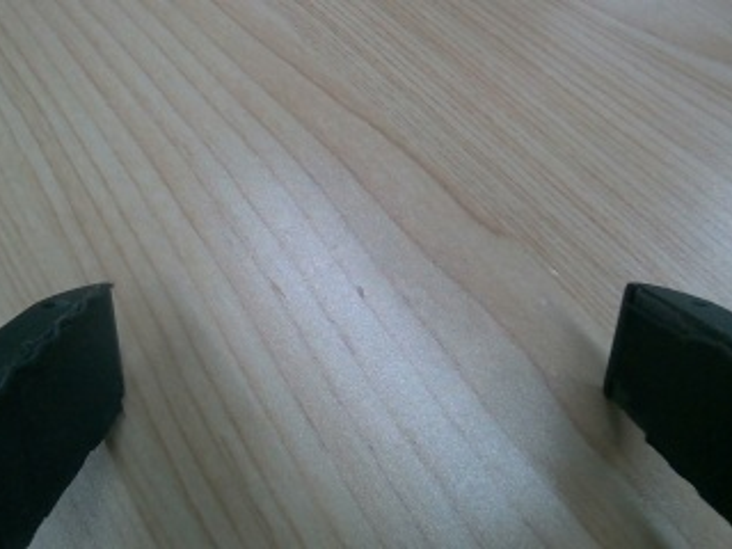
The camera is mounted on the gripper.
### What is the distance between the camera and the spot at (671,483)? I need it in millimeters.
92 mm.

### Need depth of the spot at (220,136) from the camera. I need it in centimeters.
12.0 cm.

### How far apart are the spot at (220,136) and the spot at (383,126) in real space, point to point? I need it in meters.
0.040 m.

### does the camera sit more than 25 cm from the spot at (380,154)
No.

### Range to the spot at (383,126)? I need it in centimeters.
12.5 cm.

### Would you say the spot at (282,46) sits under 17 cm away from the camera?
Yes.

